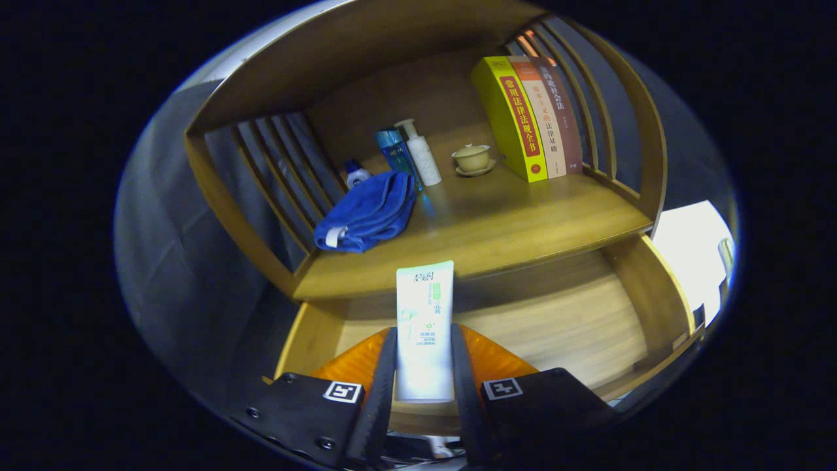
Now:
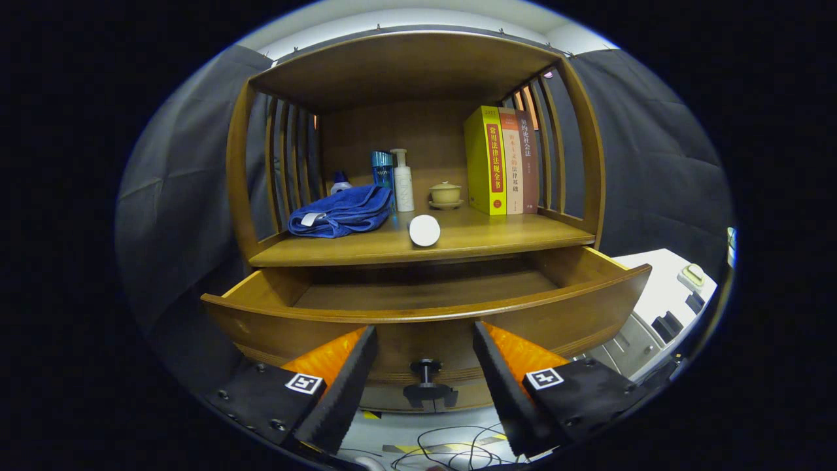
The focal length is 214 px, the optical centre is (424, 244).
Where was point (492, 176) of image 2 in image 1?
[524, 138]
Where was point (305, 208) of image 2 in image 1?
[325, 222]
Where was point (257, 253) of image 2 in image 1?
[296, 287]
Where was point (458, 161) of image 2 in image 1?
[477, 117]
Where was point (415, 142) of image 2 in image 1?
[420, 106]
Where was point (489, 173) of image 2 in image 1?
[519, 135]
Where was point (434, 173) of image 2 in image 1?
[453, 135]
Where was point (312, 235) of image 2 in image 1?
[341, 250]
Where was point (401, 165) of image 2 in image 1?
[413, 137]
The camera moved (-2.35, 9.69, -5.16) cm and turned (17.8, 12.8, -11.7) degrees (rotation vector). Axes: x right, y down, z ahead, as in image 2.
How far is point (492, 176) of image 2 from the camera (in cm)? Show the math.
In image 1: (524, 138)
Lens distortion: too large to triangulate
Depth by eye ≈ 41.8 cm
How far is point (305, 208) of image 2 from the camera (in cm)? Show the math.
In image 1: (325, 222)
Lens distortion: too large to triangulate
Depth by eye ≈ 37.5 cm
